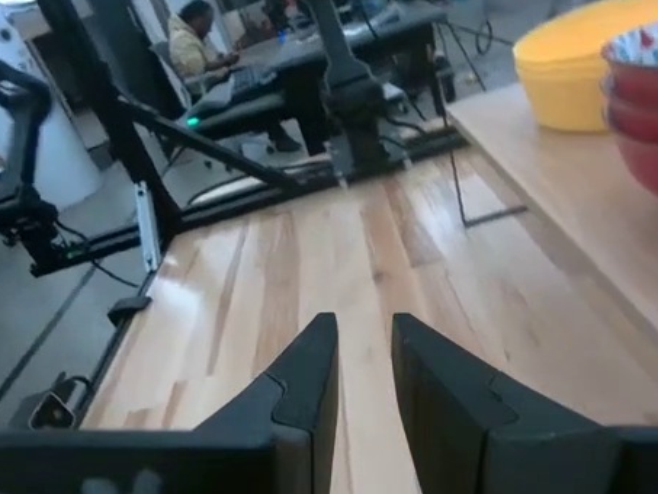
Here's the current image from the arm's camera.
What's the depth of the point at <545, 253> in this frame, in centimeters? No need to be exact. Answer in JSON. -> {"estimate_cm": 48}
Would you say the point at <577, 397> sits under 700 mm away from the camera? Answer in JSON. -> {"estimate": true}
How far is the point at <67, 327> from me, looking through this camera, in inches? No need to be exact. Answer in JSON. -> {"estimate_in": 95}
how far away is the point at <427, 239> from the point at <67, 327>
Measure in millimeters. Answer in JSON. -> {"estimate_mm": 2392}
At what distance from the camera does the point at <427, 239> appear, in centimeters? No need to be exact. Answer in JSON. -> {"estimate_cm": 57}
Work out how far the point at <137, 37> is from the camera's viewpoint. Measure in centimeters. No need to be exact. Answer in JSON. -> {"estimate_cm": 351}
